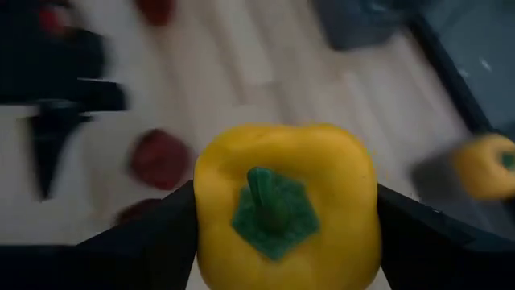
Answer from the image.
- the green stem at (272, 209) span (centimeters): 2.3
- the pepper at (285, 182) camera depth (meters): 0.092
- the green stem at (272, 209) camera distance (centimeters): 8.3
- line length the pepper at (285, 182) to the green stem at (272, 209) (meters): 0.012
